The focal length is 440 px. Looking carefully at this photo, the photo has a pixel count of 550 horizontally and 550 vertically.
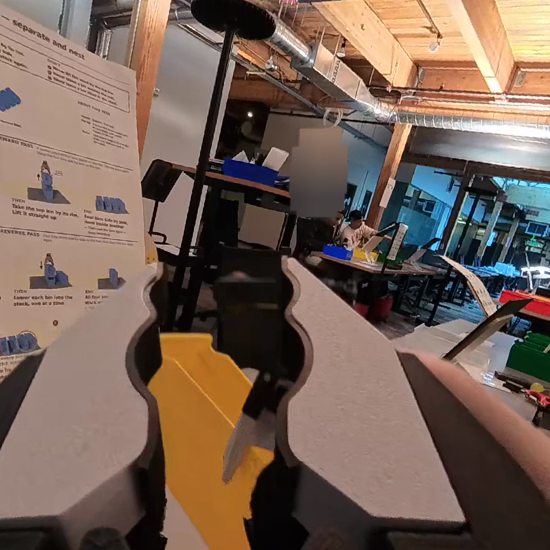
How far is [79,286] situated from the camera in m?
0.52

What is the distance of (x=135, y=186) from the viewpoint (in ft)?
1.98

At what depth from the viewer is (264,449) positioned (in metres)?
0.37

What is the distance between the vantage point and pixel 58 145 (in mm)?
510

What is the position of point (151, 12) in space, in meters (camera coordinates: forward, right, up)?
(2.947, -0.848, 1.735)

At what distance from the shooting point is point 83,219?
528 mm

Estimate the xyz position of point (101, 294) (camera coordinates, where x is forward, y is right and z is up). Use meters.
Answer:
(0.542, -0.228, -0.026)

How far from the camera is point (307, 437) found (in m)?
0.07

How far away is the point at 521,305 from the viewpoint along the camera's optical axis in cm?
146.0

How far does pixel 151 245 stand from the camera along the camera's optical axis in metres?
0.62

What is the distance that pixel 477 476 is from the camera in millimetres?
71

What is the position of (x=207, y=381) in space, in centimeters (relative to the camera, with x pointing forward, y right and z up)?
(48.9, -8.0, -12.3)
